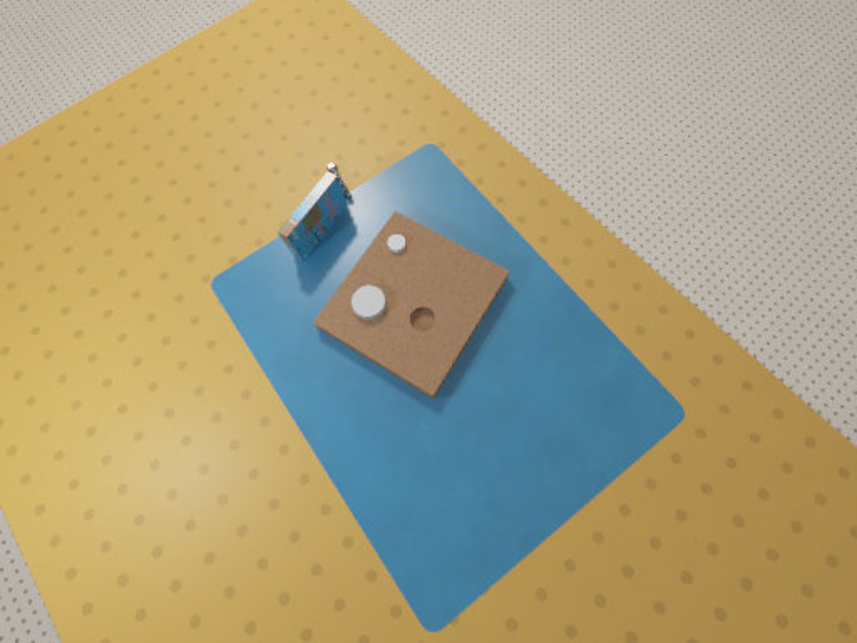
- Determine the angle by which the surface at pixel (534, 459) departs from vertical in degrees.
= 90
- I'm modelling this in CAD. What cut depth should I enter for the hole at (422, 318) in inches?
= 0.4
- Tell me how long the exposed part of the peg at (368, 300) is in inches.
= 0.5
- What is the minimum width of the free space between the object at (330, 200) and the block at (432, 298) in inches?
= 3.1
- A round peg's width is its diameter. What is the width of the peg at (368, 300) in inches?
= 1.7
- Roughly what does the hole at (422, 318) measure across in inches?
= 1.4
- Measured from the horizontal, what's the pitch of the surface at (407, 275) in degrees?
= 0
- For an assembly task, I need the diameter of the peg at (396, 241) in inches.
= 1.0
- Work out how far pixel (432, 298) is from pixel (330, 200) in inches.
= 8.1
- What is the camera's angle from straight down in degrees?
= 19
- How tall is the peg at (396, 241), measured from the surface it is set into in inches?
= 0.3
